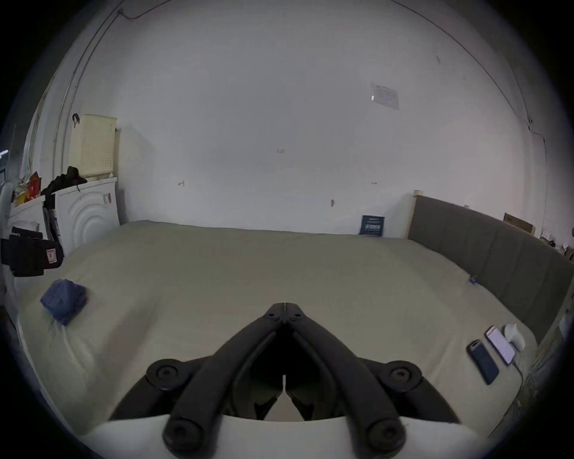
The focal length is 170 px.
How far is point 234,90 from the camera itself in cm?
76.9

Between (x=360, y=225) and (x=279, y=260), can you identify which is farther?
(x=360, y=225)

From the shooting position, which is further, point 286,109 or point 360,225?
point 360,225

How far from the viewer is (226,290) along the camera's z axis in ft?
1.435

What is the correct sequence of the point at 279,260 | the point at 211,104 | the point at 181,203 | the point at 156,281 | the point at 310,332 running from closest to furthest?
1. the point at 310,332
2. the point at 156,281
3. the point at 279,260
4. the point at 211,104
5. the point at 181,203

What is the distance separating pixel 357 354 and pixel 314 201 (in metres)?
0.853

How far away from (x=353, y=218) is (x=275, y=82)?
0.986 meters

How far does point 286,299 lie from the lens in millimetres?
430

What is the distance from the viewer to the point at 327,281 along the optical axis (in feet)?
1.707

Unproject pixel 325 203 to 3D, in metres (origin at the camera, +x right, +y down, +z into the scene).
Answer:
(0.234, -0.163, 1.008)

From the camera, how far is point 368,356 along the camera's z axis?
0.254 m

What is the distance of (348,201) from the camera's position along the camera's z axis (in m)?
1.008

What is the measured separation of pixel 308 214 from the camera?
102.7cm

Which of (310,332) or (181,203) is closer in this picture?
(310,332)

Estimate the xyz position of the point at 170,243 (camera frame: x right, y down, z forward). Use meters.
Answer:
(-0.548, 0.066, 0.677)

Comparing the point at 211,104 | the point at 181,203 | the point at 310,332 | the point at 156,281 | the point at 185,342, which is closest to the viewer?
the point at 310,332

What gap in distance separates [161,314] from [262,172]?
85.1 cm

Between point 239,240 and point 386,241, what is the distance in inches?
33.06

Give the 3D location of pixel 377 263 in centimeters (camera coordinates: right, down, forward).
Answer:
(38.1, 14.1, 64.7)

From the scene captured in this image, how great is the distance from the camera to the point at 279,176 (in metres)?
0.953

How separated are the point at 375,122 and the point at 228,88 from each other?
0.938 meters

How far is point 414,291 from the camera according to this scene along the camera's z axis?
443 mm

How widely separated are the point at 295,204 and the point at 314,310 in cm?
70.9
